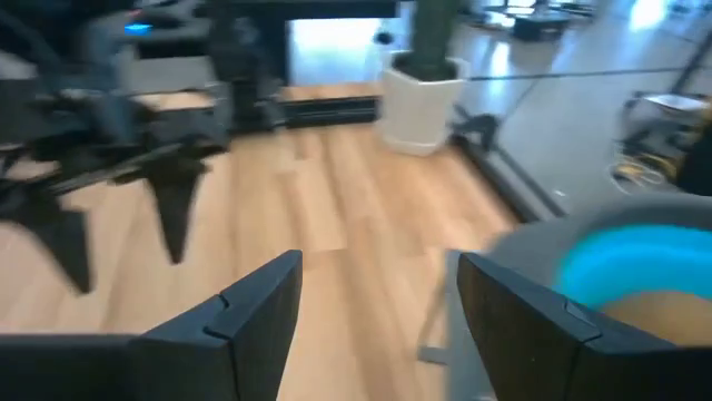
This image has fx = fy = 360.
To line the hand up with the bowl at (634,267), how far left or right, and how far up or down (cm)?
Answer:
right 14.5, down 4.7
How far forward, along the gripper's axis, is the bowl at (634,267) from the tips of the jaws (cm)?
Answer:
7.6
